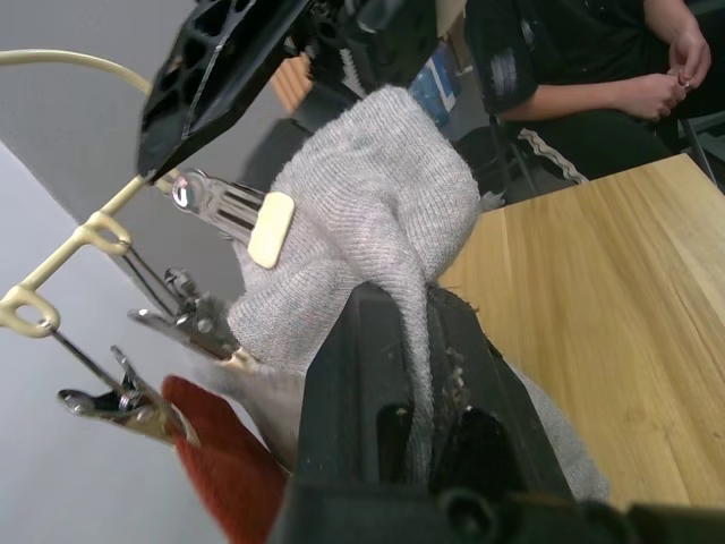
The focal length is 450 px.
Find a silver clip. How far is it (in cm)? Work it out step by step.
Position in the image: (222, 204)
Opposite edges: (207, 222), (222, 180)
Span in pixels = √((222 - 207)² + (222 - 180)²) = 45 px
Real span ≈ 1.3 cm
Distance from the camera = focal length × real span / span in pixels = 450 × 1.3 / 45 = 13.0 cm
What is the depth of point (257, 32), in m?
0.12
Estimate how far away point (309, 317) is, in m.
0.10
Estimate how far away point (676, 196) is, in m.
0.44
